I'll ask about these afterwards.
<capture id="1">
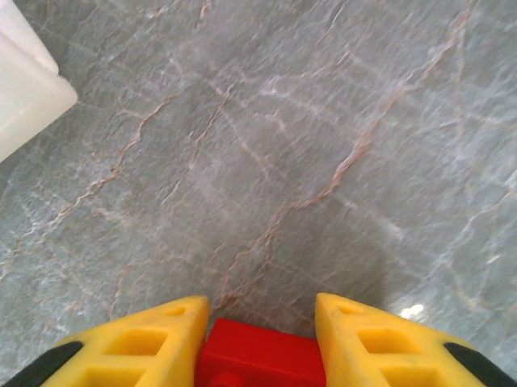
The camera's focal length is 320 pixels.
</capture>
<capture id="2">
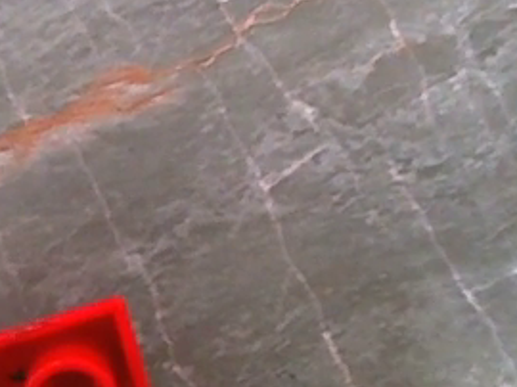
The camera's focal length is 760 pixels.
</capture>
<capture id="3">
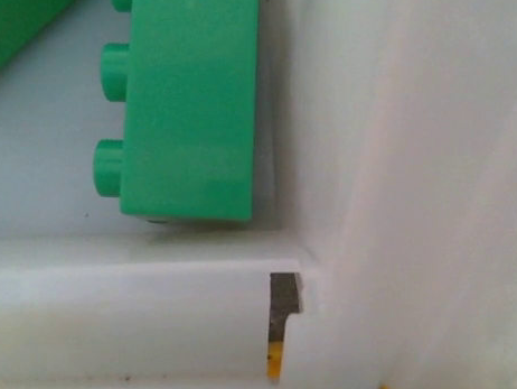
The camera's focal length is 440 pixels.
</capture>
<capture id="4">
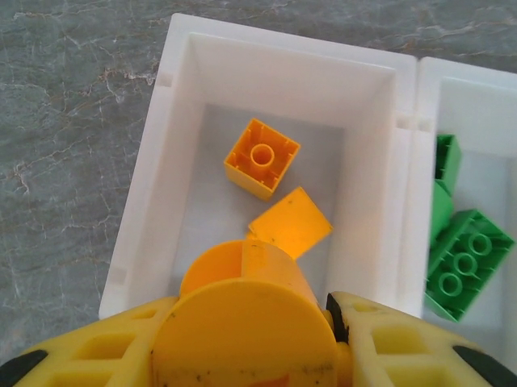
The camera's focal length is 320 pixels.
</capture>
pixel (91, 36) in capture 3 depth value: 0.096 m
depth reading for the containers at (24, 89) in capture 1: 0.067 m
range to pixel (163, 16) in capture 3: 0.068 m
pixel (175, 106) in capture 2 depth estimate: 0.094 m
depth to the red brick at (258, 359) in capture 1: 0.079 m
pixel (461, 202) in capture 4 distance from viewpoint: 0.219 m
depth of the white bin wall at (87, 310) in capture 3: 0.051 m
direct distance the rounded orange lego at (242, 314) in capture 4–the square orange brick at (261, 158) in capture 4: 0.129 m
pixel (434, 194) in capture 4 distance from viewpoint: 0.187 m
